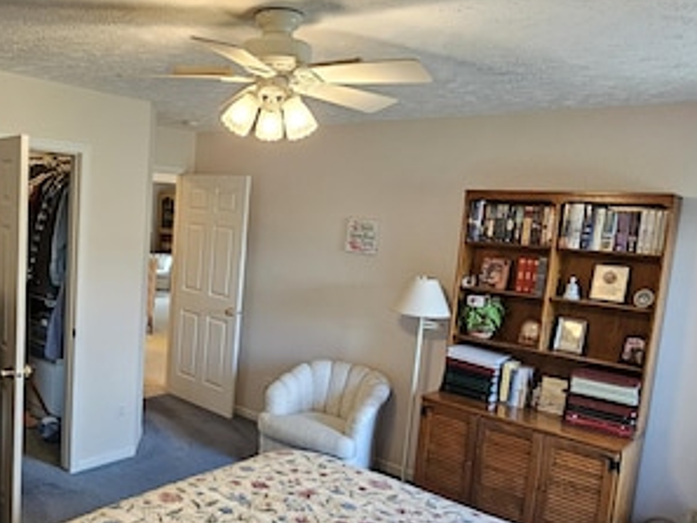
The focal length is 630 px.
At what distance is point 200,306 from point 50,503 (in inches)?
88.4

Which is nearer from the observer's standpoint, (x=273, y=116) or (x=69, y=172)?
(x=273, y=116)

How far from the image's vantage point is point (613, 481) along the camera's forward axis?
335cm

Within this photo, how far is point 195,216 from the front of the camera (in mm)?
5164

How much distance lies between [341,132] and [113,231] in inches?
71.0

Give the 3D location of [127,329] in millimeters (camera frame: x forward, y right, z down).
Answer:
(3829, -1439, 439)

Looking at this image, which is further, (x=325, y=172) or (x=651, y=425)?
(x=325, y=172)

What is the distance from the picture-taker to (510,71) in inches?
116

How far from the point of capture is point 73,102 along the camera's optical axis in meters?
3.32

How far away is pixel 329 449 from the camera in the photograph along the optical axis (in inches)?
149

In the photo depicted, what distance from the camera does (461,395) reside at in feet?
12.7

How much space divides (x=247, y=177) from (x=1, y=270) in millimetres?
2463

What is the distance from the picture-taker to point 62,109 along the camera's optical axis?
10.7ft

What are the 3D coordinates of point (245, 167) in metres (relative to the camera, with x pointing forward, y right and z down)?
(5.06, -0.88, -0.76)

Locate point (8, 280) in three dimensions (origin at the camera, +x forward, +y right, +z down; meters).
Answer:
(2.62, -1.57, 0.08)

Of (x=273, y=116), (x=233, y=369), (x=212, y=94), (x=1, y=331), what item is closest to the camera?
(x=273, y=116)

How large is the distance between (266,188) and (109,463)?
239cm

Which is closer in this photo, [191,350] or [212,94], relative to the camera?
[212,94]

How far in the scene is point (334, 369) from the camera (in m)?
4.41

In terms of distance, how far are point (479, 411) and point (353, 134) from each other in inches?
80.3

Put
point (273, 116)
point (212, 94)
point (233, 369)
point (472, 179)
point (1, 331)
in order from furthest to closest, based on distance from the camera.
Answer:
1. point (233, 369)
2. point (472, 179)
3. point (212, 94)
4. point (1, 331)
5. point (273, 116)

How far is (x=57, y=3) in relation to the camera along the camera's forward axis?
6.35 feet

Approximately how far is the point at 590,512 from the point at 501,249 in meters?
1.46
